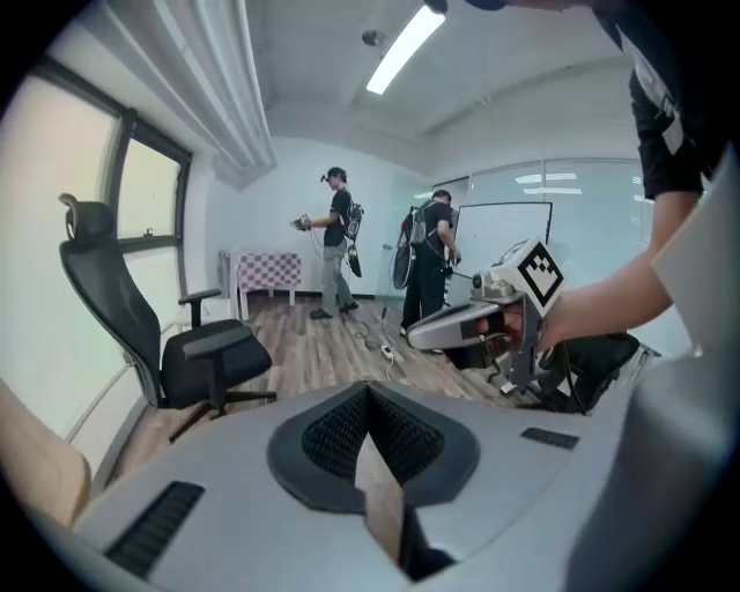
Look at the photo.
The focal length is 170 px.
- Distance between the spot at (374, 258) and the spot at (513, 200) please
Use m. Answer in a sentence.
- The distance from the spot at (374, 258) to the spot at (513, 200) is 2.255m.
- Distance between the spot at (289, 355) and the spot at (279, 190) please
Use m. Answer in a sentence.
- The distance from the spot at (289, 355) to the spot at (279, 190) is 2.332m.
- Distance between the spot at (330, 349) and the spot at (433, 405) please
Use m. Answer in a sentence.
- The distance from the spot at (330, 349) to the spot at (433, 405) is 1.661m.
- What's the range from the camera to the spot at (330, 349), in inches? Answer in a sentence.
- The estimated depth of the spot at (330, 349) from the camera is 63.8in.
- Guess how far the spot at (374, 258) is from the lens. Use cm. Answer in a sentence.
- From where the picture was taken, the spot at (374, 258) is about 303.5cm away.
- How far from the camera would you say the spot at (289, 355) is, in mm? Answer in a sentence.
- The depth of the spot at (289, 355) is 1423mm.
